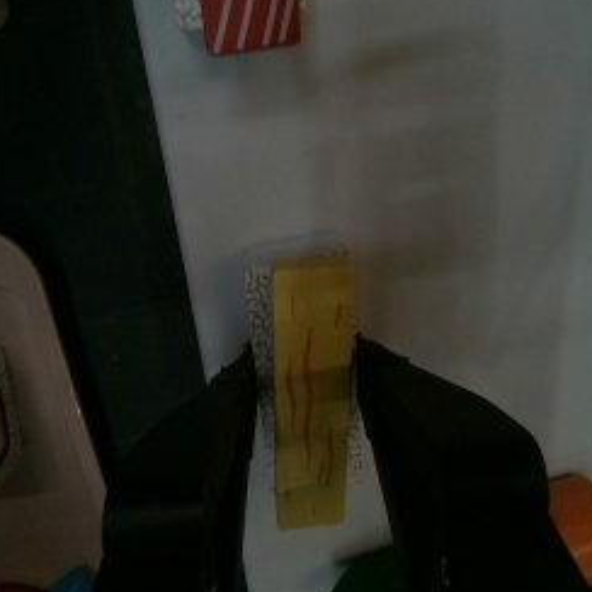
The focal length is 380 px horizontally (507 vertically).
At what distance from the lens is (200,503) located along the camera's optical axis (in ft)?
0.227

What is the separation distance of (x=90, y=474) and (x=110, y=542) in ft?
0.373

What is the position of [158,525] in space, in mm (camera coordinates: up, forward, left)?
(-32, 69, 25)

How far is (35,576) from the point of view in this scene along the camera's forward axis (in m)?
0.182

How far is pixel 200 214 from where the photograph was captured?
134mm

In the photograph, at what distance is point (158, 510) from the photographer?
69 millimetres

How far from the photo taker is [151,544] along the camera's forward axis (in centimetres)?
6.9

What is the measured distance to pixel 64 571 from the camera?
0.184 m

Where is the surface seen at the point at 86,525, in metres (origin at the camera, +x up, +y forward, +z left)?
(-0.083, 0.181, 0.101)

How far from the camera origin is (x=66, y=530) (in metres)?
0.180

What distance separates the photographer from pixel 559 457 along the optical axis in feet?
0.648

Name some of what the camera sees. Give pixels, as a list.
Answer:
- cutting board (447, 205)
- assembled egg sushi (314, 386)
